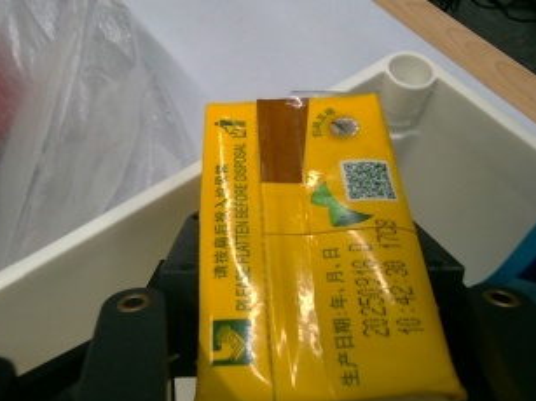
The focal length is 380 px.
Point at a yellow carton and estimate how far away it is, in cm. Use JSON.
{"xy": [322, 333], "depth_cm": 6.6}
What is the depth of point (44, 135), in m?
0.137
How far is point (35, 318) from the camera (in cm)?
10.8
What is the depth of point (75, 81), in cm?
15.4
